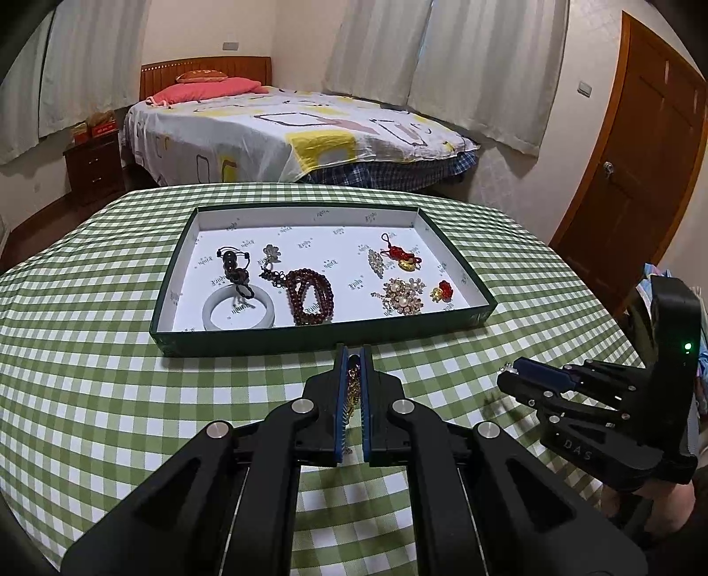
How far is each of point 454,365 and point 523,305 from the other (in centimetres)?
17.6

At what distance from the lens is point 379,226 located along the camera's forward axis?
1.330 feet

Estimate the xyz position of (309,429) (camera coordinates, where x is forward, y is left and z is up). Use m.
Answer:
(0.070, 0.013, -0.041)

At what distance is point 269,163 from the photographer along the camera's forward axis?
21.28 inches

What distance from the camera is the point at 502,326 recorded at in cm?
29.1

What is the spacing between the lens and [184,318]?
0.728ft

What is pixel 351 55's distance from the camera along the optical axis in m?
1.513

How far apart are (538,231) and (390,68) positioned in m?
1.484

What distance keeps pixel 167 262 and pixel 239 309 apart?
0.128m

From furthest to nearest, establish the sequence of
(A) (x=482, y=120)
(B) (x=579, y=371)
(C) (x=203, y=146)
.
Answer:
1. (A) (x=482, y=120)
2. (C) (x=203, y=146)
3. (B) (x=579, y=371)

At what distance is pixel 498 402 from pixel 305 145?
57.7 cm

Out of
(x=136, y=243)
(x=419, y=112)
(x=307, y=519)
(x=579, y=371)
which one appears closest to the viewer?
(x=307, y=519)

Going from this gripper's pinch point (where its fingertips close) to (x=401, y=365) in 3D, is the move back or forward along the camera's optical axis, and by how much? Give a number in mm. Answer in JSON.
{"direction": "forward", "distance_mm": 102}

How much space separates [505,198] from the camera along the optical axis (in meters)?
1.522

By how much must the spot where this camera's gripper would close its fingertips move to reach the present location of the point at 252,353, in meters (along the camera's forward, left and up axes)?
(0.081, 0.085, -0.021)

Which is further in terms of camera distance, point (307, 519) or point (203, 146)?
point (203, 146)

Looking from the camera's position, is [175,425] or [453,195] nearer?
[175,425]

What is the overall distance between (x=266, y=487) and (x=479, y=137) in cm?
188.0

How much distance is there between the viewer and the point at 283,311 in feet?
0.832

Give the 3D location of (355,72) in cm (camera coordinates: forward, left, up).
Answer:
(157.6, -1.4, 159.3)

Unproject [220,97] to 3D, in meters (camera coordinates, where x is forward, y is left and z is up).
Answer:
(1.441, 0.962, 1.357)

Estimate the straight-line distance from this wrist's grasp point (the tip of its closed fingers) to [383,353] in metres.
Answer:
0.115

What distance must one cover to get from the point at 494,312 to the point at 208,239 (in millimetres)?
375

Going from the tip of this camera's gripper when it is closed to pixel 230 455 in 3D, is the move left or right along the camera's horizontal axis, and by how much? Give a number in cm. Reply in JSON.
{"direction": "left", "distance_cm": 3.2}

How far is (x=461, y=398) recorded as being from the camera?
0.213 m

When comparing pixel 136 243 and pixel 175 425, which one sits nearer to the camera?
pixel 175 425

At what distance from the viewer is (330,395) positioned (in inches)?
3.24
